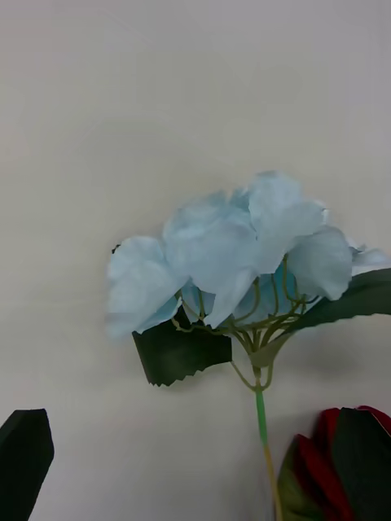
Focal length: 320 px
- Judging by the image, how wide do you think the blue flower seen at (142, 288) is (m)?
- My estimate is 0.032 meters.
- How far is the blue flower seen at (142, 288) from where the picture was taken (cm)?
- 13.7 centimeters or so.
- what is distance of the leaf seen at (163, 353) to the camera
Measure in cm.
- That's 17.7 centimeters.
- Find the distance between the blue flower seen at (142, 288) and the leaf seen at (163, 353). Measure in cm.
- It's about 5.7 centimeters.
